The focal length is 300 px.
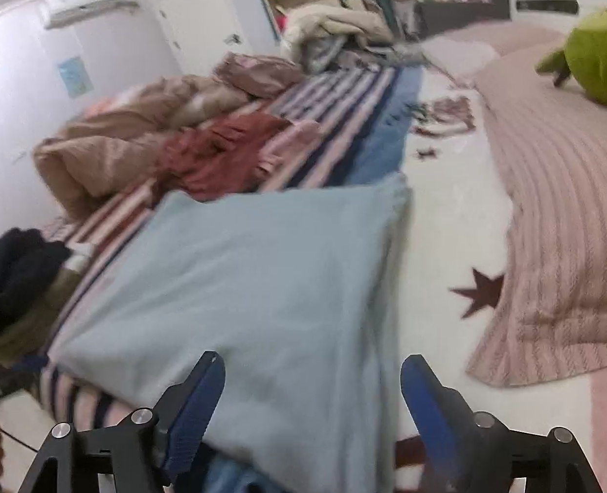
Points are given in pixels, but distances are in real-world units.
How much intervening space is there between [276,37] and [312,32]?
4.800 ft

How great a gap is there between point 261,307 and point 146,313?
0.363 feet

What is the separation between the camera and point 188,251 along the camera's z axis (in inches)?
11.92

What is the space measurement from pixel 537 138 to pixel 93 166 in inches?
35.86

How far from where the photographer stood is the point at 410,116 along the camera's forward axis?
19.38 inches

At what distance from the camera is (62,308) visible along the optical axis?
14.60 inches

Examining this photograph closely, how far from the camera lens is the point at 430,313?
0.619ft

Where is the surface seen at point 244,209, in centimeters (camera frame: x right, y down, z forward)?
(-6.8, -4.4, 34.3)

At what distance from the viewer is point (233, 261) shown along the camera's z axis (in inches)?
10.51

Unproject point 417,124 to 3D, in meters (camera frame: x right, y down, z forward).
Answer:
(0.188, -0.208, 0.449)

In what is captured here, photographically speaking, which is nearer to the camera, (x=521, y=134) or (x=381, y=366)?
(x=381, y=366)

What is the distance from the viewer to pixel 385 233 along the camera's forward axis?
24.2 cm

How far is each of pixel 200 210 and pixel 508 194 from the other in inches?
14.08

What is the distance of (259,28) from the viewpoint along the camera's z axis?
98.57 inches

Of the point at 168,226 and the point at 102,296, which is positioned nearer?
the point at 102,296

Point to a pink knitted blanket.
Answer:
[599,241]

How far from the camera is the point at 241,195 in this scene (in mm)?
385

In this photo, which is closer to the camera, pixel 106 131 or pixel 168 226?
pixel 168 226
